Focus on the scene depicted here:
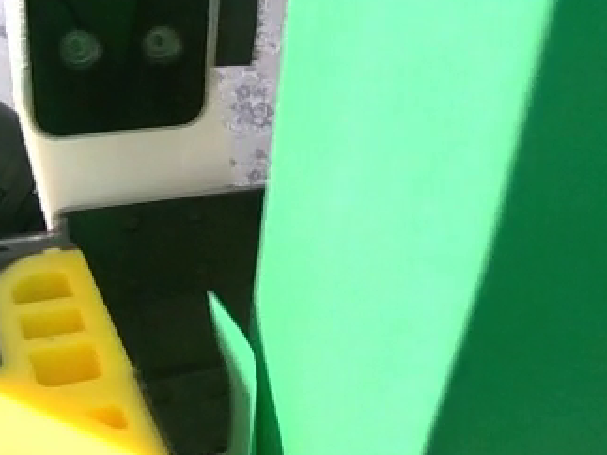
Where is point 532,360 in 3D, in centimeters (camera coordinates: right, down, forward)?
(3.3, 1.9, 10.9)

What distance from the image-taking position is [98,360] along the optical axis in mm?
121

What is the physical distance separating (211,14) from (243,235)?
0.06 meters

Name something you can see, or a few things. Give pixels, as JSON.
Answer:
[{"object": "paper", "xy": [502, 138]}]

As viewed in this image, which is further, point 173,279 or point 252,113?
point 252,113

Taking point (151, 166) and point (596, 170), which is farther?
point (151, 166)

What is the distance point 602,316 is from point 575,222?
0.61 inches

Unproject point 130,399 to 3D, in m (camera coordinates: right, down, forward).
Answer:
(-0.027, 0.027, 0.114)

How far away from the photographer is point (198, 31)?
16.5 cm

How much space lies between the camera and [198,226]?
180mm

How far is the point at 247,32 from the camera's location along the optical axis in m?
0.17

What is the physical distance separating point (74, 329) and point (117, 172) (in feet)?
0.17

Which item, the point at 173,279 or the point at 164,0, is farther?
the point at 173,279

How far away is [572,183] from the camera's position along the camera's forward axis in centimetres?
10.0

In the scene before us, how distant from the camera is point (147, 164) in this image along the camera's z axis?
176 millimetres

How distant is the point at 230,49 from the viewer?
171 millimetres

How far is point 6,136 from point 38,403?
146mm

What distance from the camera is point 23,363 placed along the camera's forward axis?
0.12 meters
